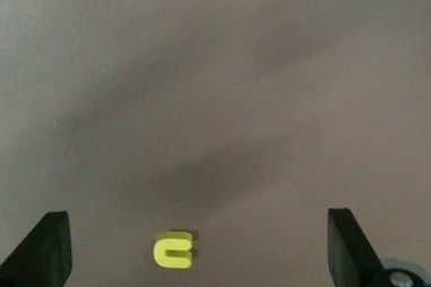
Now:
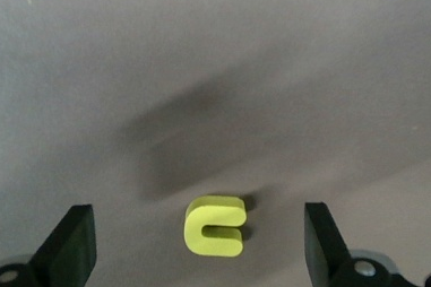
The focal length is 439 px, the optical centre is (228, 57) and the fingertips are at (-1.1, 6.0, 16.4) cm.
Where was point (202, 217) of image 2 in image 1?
[165, 245]
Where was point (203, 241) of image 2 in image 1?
[165, 258]
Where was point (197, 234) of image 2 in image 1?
[161, 254]
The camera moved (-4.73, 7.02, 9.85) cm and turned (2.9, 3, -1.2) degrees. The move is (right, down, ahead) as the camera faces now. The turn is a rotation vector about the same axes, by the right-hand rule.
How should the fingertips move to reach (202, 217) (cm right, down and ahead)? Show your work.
In image 1: (165, 245)
Lens distortion: small
With the camera's turn undone = (165, 245) rotated by (-2.9, -3, 1.2) degrees = (135, 272)
Shift in x = 135 − 202 = -67 px
Pixels from centre = 135 − 228 = -93 px
Depth = (focal length × move right − pixels from centre × move ahead) / shift = (439 × (-4.73) − (-93) × 9.85) / (-67) = (-2076.47 − (-916.05)) / (-67) = -1160.42 / (-67) = 17.3 cm
Right of the camera = (x − centre x) × depth / focal length = (202 − 228) × 17.3 / 439 = -1.0 cm
Down from the camera = (y − centre y) × depth / focal length = (217 − 57) × 17.3 / 439 = 6.3 cm
Offset = (right, down, depth) − fingertips = (-1.0, 6.3, 17.3) − (-1.1, 6.0, 16.4) = (0.1, 0.3, 0.9) cm
Between the fingers? maybe
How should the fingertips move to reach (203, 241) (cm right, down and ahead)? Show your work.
In image 1: (165, 258)
Lens distortion: small
With the camera's turn undone = (165, 258) rotated by (-2.9, -3, 1.2) degrees = (135, 286)
Shift in x = 135 − 203 = -68 px
Pixels from centre = 135 − 228 = -93 px
Depth = (focal length × move right − pixels from centre × move ahead) / shift = (439 × (-4.73) − (-93) × 9.85) / (-68) = (-2076.47 − (-916.05)) / (-68) = -1160.42 / (-68) = 17.1 cm
Right of the camera = (x − centre x) × depth / focal length = (203 − 228) × 17.1 / 439 = -1.0 cm
Down from the camera = (y − centre y) × depth / focal length = (241 − 57) × 17.1 / 439 = 7.2 cm
Offset = (right, down, depth) − fingertips = (-1.0, 7.2, 17.1) − (-1.1, 6.0, 16.4) = (0.1, 1.2, 0.7) cm
Between the fingers? maybe
